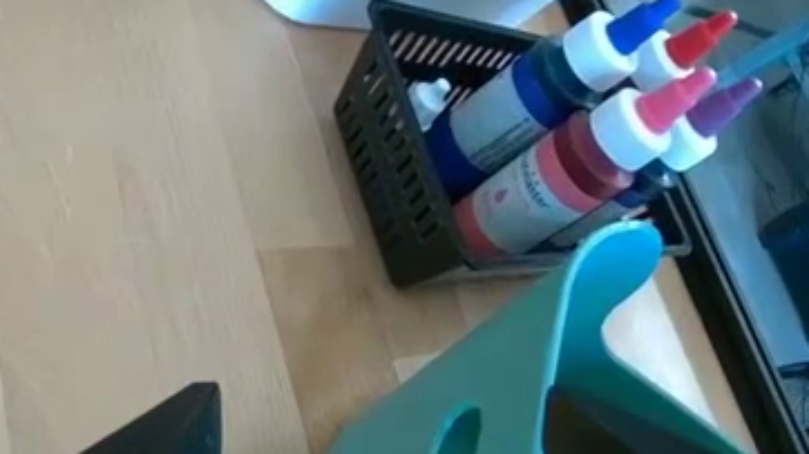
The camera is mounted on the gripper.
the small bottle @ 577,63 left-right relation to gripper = right
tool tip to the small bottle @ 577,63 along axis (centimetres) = 19.0
